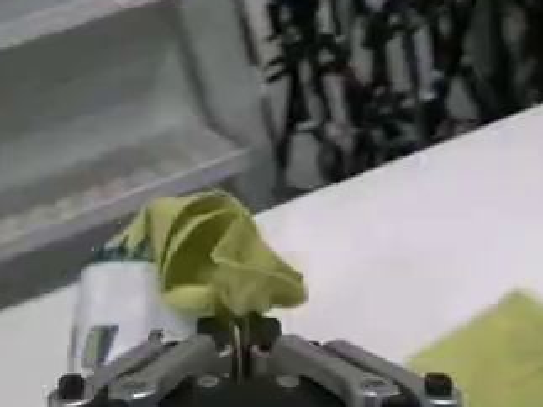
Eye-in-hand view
Under 300 centimetres from the camera, the point at column 395, row 27?
A) No
B) Yes
B) Yes
Under 80 centimetres from the camera, the point at column 298, row 182?
A) Yes
B) No
B) No
Under 300 centimetres from the camera, the point at column 101, row 160?
A) No
B) Yes
B) Yes
Under 100 centimetres from the camera, the point at column 417, row 219?
A) Yes
B) No
A) Yes
